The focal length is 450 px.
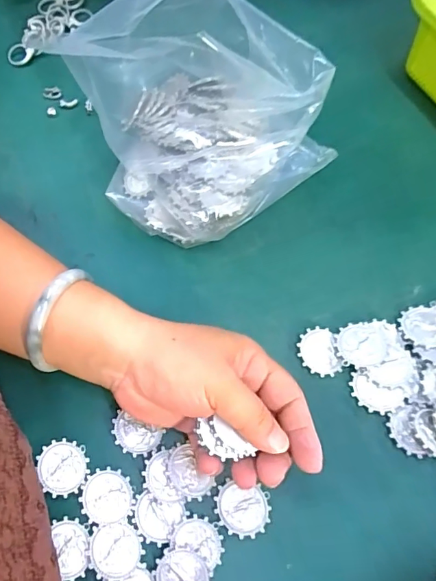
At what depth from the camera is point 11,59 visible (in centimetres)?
38.8

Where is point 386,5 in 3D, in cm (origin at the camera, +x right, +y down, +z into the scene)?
(15.0, -28.0, 49.6)

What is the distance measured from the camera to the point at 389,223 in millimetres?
402

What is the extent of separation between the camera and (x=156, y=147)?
1.112 ft

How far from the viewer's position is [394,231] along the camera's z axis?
40.0 cm

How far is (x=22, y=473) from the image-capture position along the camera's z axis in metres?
0.223

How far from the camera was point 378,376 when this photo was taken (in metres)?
0.337

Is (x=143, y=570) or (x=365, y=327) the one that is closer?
(x=143, y=570)

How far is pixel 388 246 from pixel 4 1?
42.8cm

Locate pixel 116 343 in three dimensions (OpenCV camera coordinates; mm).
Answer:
(-61, 30, 245)

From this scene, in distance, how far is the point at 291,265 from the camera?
36.5 cm

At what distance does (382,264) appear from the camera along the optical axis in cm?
38.6

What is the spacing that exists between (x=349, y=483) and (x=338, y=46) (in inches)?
14.84

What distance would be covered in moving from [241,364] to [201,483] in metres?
0.087

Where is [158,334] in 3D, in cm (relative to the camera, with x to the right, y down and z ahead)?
(-3.7, 2.4, 24.8)

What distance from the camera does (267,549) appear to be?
0.949ft

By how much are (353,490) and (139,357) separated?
0.558 ft

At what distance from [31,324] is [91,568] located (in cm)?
15.1

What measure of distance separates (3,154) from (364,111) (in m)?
0.317
